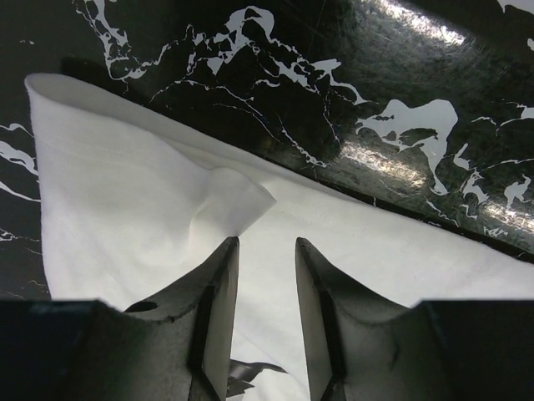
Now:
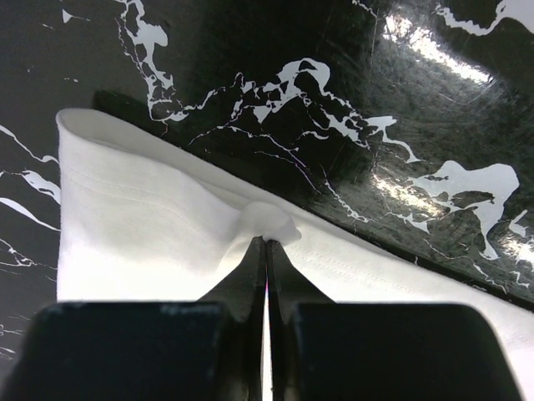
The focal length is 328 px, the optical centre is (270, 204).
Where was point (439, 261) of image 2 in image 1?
[395, 201]
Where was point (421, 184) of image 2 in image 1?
[370, 125]
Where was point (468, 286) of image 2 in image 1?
[425, 224]
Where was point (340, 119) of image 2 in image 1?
[288, 66]
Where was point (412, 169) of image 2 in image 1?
[360, 110]
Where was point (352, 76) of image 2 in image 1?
[295, 21]
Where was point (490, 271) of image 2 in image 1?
[442, 206]
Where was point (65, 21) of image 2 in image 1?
out of view
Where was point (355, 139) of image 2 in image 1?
[305, 84]
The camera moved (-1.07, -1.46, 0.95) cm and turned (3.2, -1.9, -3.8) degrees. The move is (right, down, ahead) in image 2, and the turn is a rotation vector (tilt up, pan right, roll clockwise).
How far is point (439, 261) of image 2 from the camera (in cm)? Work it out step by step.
In image 1: (395, 201)
Lens distortion: small
Corrected for the turn = (395, 201) rotated by (-3.2, 1.9, 3.8) degrees = (407, 228)
Disparity in y = 228 - 261 = -33 px
Pixels from centre = 228 - 204 = 24 px
Depth = (focal length × move down - pixels from centre × move ahead) / disparity = (328 × (-1.46) - 24 × 0.95) / (-33) = (-478.88 - 22.8) / (-33) = -501.68 / (-33) = 15.2 cm
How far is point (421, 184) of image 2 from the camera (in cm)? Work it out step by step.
In image 1: (370, 125)
Lens distortion: small
Corrected for the turn = (370, 125) rotated by (-3.2, 1.9, 3.8) degrees = (385, 151)
Disparity in x = 385 - 421 = -36 px
Pixels from centre = 385 - 270 = 115 px
Depth = (focal length × move right - pixels from centre × move ahead) / disparity = (328 × (-1.07) - 115 × 0.95) / (-36) = (-350.96 - 109.25) / (-36) = -460.21 / (-36) = 12.8 cm
